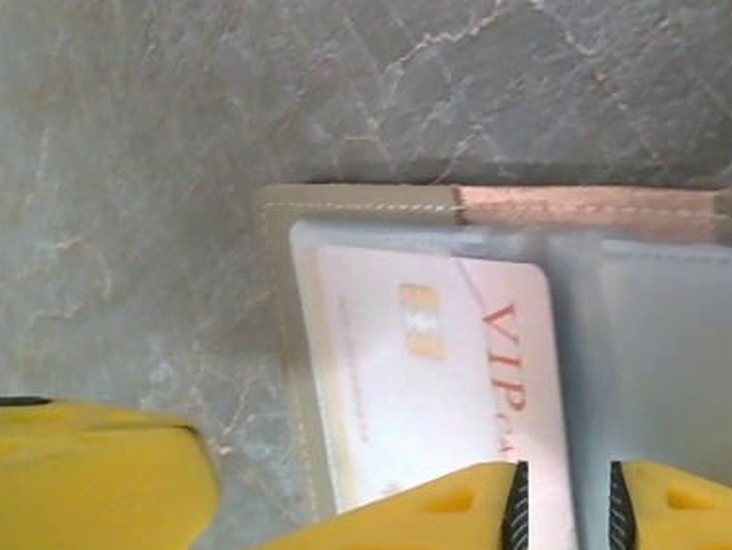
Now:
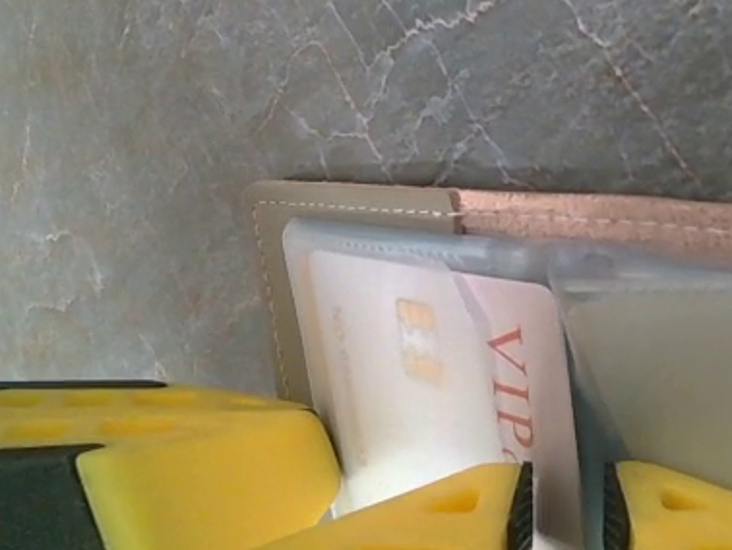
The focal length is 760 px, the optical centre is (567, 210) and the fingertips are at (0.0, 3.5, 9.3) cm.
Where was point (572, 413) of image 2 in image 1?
[560, 377]
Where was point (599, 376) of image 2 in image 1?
[587, 343]
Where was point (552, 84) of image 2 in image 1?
[544, 88]
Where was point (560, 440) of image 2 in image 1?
[549, 402]
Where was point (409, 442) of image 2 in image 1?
[411, 415]
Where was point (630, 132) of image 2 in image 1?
[609, 128]
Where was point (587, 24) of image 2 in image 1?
[574, 36]
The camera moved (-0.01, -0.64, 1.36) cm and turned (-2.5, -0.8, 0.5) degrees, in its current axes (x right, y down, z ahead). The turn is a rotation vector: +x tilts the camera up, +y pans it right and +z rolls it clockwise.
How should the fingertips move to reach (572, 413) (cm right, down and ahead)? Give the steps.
Match in image 1: (560, 377)
Lens distortion: small
Without the rotation = (560, 377) rotated by (2.5, 0.8, -0.5) degrees = (572, 343)
Disparity in y = 343 - 413 = -70 px
Pixels from centre = 343 - 210 = 133 px
Depth = (focal length * move down - pixels from centre * move ahead) / disparity = (760 * (-0.64) - 133 * 1.36) / (-70) = (-486.4 - 180.88) / (-70) = -667.28 / (-70) = 9.5 cm
Right of the camera = (x - centre x) * depth / focal length = (572 - 567) * 9.5 / 760 = 0.1 cm
Down from the camera = (y - centre y) * depth / focal length = (413 - 210) * 9.5 / 760 = 2.5 cm
From the fingertips = (right, down, depth) - fingertips = (0.1, 2.5, 9.5) - (0.0, 3.5, 9.3) = (0.1, -1.0, 0.2) cm
If I closed now, would that point be between the fingertips? maybe
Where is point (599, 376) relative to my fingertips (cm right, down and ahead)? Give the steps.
Match in image 1: (587, 343)
Lens distortion: small
Without the rotation = (587, 343) rotated by (2.5, 0.8, -0.5) degrees = (598, 309)
Disparity in y = 309 - 376 = -67 px
Pixels from centre = 309 - 210 = 99 px
Depth = (focal length * move down - pixels from centre * move ahead) / disparity = (760 * (-0.64) - 99 * 1.36) / (-67) = (-486.4 - 134.64) / (-67) = -621.04 / (-67) = 9.3 cm
Right of the camera = (x - centre x) * depth / focal length = (599 - 567) * 9.3 / 760 = 0.4 cm
Down from the camera = (y - centre y) * depth / focal length = (376 - 210) * 9.3 / 760 = 2.0 cm
From the fingertips = (right, down, depth) - fingertips = (0.4, 2.0, 9.3) - (0.0, 3.5, 9.3) = (0.4, -1.5, 0.0) cm
If I closed now, would that point be between the fingertips? maybe
